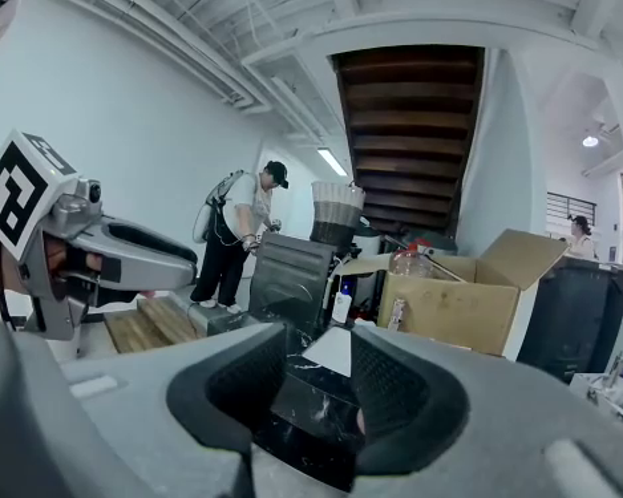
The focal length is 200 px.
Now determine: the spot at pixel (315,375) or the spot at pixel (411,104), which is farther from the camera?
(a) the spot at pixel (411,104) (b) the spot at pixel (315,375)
a
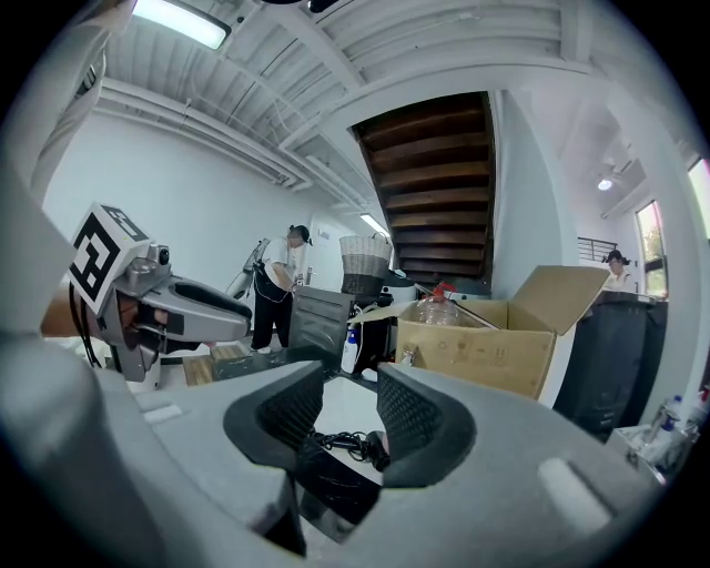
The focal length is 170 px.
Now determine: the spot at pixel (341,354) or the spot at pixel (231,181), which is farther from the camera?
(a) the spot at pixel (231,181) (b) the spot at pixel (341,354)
a
